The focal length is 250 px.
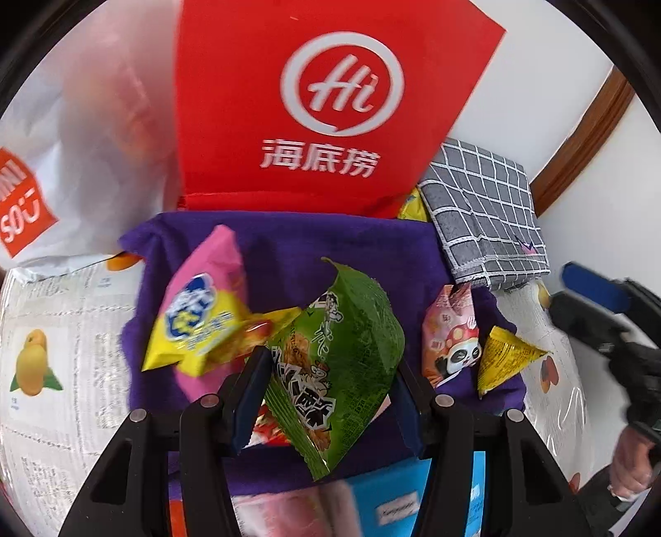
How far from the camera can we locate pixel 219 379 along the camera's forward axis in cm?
12.5

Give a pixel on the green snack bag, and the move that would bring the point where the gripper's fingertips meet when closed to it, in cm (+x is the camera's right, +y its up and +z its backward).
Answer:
(335, 364), offset (0.4, 0.5, 3.5)

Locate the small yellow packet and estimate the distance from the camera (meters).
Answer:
(504,359), 0.168 meters

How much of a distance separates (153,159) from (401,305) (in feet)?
0.870

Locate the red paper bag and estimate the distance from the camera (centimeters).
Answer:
(331,103), 14.2 centimeters

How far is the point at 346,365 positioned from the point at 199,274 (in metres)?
0.088

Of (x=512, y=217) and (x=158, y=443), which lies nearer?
(x=158, y=443)

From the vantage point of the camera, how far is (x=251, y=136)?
0.505ft

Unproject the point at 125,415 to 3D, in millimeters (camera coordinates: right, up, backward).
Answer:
(-146, -94, -124)

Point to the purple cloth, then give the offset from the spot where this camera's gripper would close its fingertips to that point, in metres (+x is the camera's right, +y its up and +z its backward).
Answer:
(314, 248), offset (-0.011, 0.072, -0.109)

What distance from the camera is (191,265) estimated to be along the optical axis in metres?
0.128

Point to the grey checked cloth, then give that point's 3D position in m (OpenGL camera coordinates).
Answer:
(483,215), at (0.217, 0.098, -0.289)

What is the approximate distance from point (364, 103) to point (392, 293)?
0.566 ft

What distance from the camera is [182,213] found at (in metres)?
0.185

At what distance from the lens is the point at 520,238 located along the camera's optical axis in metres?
0.334

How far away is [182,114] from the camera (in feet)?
0.392

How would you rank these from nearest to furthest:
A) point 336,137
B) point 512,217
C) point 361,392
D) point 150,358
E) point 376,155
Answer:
point 361,392 < point 150,358 < point 336,137 < point 376,155 < point 512,217

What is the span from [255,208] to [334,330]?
0.161 metres

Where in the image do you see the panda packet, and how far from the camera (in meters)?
[450, 335], 0.185 meters

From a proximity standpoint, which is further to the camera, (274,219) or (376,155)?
(274,219)

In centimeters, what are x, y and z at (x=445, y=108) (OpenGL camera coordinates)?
(10.0, 14.9, -15.5)

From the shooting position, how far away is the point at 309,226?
0.228m

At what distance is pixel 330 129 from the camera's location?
16.2cm
